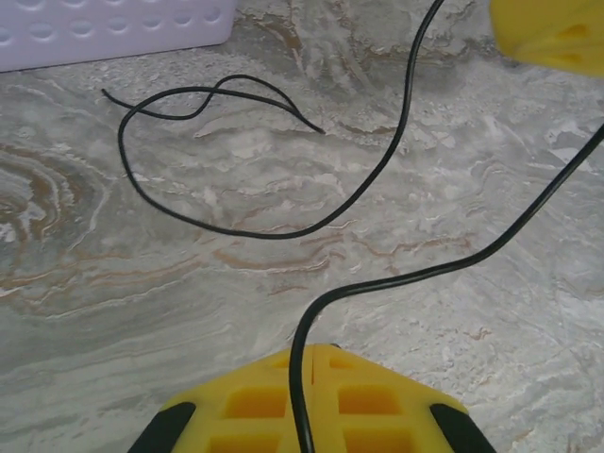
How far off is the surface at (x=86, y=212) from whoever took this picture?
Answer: roughly 5.9 inches
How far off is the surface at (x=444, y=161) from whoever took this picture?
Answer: roughly 8.8 inches
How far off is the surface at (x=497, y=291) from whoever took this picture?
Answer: roughly 7.8 inches
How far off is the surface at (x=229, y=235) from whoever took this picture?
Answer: roughly 6.5 inches
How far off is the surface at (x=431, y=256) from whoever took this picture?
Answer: roughly 7.6 inches
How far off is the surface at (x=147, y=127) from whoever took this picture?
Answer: roughly 6.8 inches
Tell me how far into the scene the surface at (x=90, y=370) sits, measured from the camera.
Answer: roughly 5.1 inches
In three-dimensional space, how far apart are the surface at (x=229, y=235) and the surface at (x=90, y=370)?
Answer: roughly 2.9 inches
